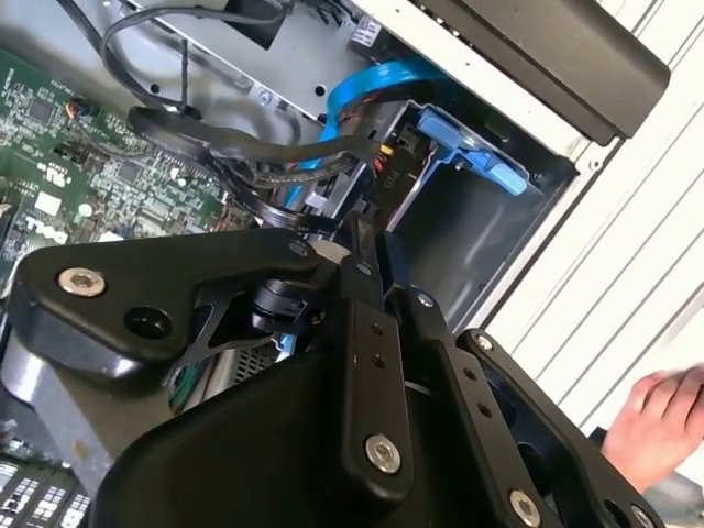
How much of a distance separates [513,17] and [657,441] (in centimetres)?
58.8

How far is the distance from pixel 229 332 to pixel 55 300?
1.73 inches

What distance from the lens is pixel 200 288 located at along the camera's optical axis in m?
0.088

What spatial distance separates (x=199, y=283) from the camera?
0.285ft

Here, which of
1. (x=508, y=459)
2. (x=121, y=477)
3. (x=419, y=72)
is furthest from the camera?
(x=419, y=72)

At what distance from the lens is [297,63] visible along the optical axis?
201mm

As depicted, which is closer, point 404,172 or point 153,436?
point 153,436

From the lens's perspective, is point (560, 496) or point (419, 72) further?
point (419, 72)

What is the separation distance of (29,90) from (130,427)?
28.9 centimetres

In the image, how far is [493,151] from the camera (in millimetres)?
170

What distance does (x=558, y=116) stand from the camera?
152 mm

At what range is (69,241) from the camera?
295 millimetres

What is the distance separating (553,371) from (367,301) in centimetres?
34.9

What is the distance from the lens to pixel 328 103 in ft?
0.558

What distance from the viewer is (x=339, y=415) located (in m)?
0.071

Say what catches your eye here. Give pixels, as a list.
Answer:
- black wire (260, 150)

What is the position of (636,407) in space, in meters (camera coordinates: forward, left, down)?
(0.545, -0.362, 0.184)

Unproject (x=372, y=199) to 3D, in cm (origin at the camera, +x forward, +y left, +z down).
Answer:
(16.8, -0.8, -2.4)
